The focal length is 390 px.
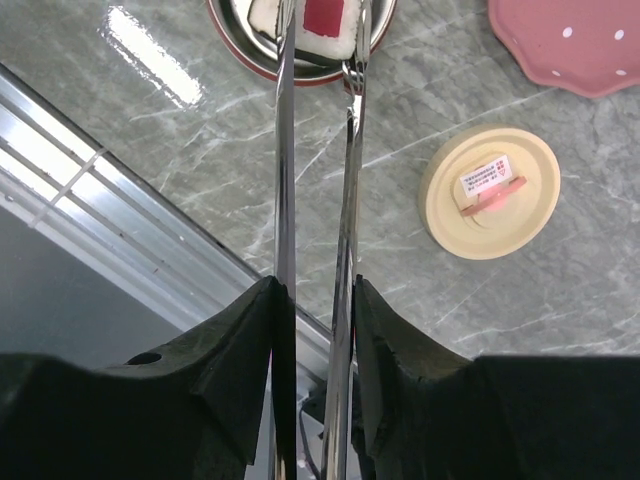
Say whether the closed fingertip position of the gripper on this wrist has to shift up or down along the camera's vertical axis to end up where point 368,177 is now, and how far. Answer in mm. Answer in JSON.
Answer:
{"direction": "up", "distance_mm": 69}

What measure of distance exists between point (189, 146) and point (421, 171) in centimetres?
18.9

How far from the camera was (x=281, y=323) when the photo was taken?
13.6cm

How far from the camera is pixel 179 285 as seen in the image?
0.357m

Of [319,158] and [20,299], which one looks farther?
[20,299]

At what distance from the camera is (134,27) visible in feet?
0.886

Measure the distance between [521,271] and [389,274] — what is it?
132 millimetres

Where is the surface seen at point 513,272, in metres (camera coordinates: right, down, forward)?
(0.182, 0.034, 0.383)

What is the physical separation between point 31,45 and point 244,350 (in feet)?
0.981

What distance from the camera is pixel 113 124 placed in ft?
0.970

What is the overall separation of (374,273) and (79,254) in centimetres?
26.0

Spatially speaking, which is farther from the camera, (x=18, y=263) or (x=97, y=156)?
(x=18, y=263)

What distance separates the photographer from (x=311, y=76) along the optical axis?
255mm

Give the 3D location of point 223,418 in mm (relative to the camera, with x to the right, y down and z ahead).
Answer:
(-21, 37, 79)

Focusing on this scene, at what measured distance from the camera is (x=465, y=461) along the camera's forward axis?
0.039 meters

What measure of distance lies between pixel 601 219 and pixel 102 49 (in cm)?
44.1

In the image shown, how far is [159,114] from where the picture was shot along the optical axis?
0.969 ft

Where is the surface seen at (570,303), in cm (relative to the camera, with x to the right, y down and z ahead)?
(25.2, 6.8, 40.6)

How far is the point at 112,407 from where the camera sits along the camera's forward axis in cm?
4.6

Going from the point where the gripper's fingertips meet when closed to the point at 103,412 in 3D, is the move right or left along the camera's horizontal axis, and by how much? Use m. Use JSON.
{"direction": "left", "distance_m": 0.020}

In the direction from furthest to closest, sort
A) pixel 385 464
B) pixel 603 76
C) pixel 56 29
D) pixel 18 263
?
pixel 18 263 > pixel 603 76 > pixel 56 29 > pixel 385 464

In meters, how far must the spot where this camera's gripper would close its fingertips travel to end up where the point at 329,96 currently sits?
0.197

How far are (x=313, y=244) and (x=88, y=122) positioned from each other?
0.200m

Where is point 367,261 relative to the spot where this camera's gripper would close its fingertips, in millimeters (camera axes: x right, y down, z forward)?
(42, 3, 215)

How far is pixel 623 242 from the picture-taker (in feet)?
1.244

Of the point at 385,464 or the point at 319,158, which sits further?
the point at 319,158

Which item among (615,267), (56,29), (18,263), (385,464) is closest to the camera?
(385,464)
